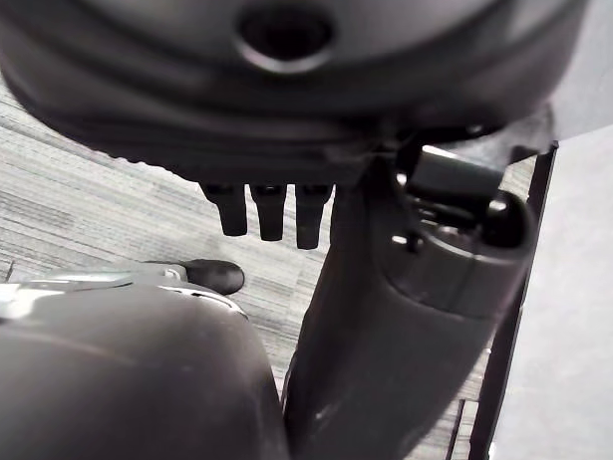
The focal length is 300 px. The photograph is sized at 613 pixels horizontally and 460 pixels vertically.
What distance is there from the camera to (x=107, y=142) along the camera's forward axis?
0.207 ft

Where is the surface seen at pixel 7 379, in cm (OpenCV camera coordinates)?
(-6.9, 3.5, 6.7)

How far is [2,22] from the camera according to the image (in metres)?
0.04

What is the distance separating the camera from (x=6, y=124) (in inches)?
21.66

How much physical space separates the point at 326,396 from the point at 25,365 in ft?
0.24

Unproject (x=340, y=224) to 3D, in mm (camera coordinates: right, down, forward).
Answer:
(9, -1, 75)

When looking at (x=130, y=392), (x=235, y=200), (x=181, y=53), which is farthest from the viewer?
(x=235, y=200)

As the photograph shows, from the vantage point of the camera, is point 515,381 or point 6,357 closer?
point 6,357

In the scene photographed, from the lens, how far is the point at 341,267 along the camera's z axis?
67mm

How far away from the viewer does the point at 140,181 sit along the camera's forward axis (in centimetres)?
59.6

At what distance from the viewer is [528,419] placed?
2.103ft

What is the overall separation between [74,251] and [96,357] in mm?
608

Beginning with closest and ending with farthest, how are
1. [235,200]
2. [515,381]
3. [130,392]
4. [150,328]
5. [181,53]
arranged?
[181,53], [130,392], [150,328], [235,200], [515,381]

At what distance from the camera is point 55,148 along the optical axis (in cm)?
56.6

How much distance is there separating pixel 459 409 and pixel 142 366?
34.97 inches

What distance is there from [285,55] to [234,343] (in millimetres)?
97

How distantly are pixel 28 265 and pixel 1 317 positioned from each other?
57.6 centimetres

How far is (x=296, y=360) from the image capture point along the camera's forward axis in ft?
0.27

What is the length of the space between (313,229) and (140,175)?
1.822 feet

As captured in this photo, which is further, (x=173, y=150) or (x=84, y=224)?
(x=84, y=224)

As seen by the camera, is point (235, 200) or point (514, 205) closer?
point (514, 205)

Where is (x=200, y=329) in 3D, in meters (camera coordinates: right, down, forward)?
(-0.039, 0.036, 0.109)

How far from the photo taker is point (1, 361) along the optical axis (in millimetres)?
72
